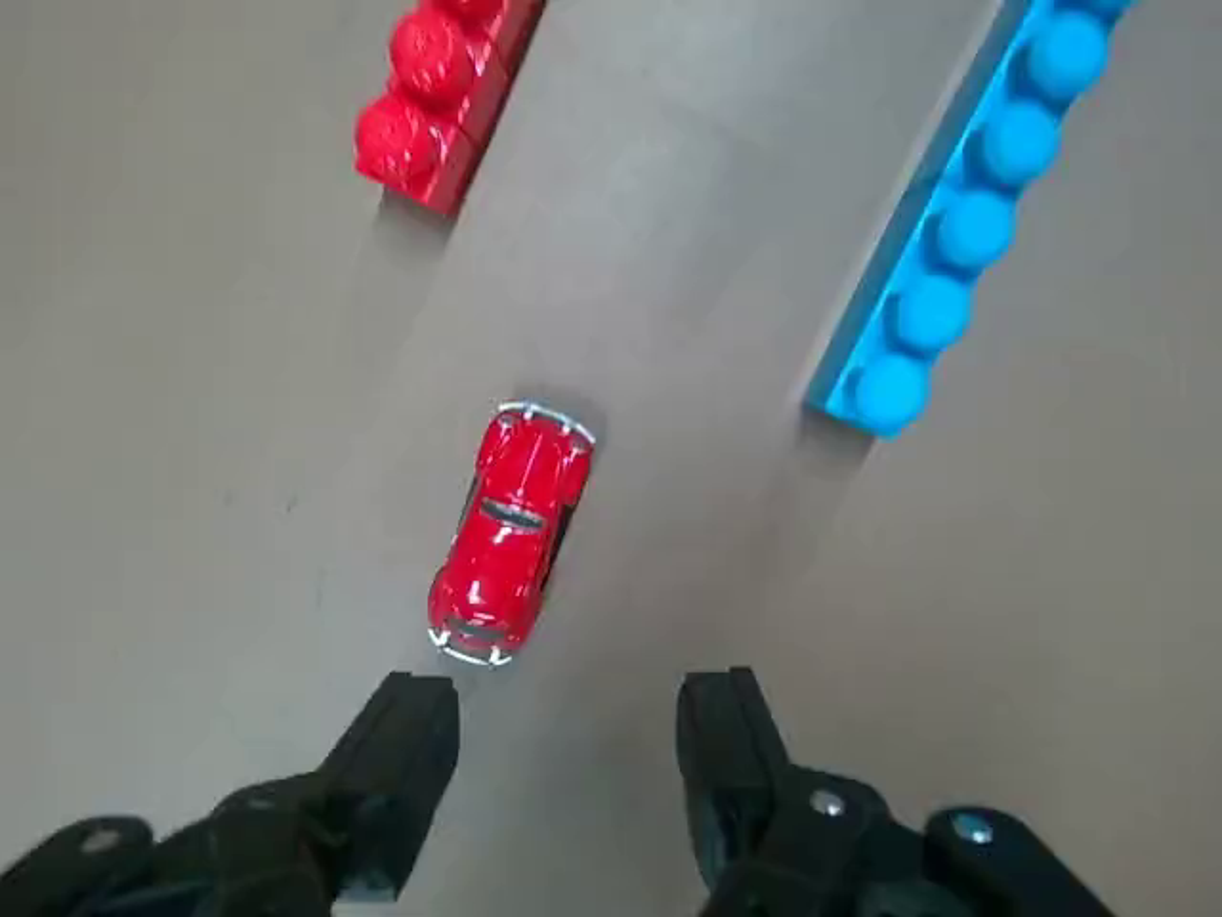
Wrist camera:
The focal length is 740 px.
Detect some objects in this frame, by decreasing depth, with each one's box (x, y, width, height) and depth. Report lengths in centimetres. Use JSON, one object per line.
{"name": "red toy car", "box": [428, 401, 168, 266], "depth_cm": 29.7}
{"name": "red toy brick", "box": [355, 94, 122, 122], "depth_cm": 26.1}
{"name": "red toy brick", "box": [390, 8, 118, 141], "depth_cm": 25.6}
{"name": "blue toy brick", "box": [806, 0, 324, 436], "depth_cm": 25.3}

